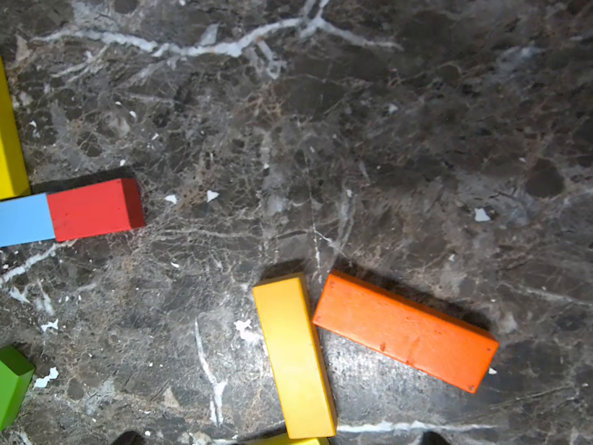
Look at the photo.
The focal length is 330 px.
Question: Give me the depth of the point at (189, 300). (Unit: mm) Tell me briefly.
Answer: Maybe 211 millimeters.

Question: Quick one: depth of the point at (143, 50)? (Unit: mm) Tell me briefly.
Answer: Looks like 202 millimeters.

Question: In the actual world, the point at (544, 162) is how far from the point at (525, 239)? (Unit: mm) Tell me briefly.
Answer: Around 34 millimeters, point to point.

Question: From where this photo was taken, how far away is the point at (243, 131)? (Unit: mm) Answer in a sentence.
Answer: It's 194 millimeters away.

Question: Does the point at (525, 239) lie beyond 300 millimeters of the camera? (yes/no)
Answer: no

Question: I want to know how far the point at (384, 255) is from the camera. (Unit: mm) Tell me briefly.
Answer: Maybe 184 millimeters.

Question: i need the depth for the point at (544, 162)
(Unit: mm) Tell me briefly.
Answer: Maybe 166 millimeters.

